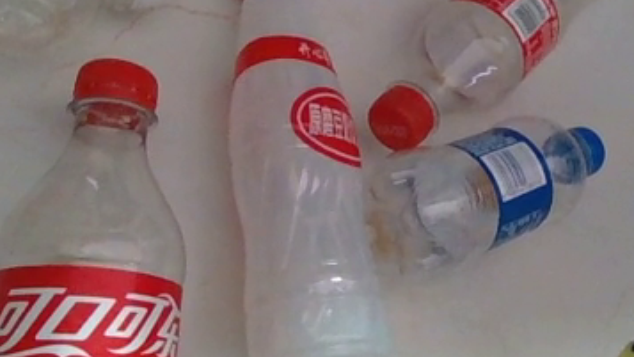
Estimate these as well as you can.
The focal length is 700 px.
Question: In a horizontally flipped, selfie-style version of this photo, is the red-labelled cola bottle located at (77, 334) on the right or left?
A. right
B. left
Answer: A

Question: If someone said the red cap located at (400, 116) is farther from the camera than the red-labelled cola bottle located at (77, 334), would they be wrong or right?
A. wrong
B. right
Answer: B

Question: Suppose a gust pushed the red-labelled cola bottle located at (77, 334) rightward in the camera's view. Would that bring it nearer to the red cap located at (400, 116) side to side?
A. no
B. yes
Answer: B

